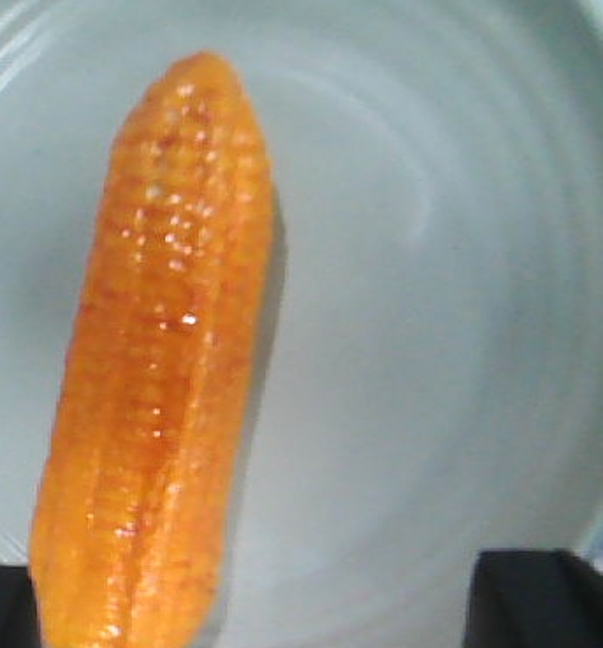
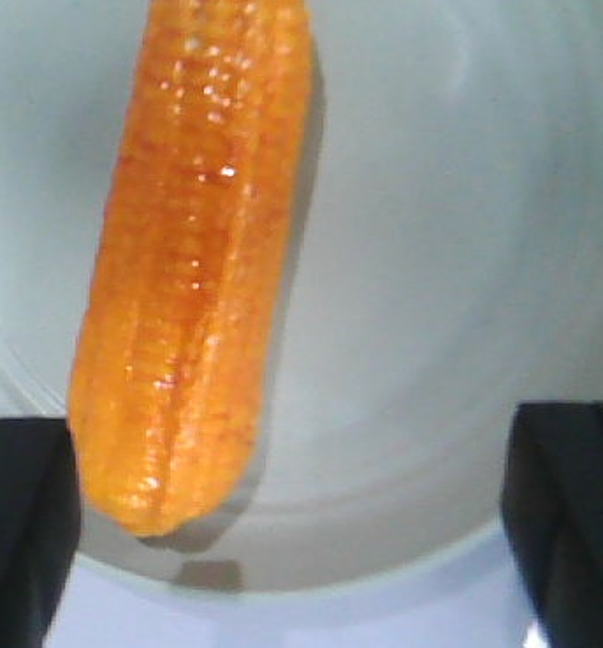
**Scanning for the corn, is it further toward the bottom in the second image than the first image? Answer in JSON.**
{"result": "no"}

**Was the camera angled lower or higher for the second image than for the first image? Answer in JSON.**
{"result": "lower"}

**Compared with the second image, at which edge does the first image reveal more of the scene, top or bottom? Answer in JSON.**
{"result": "top"}

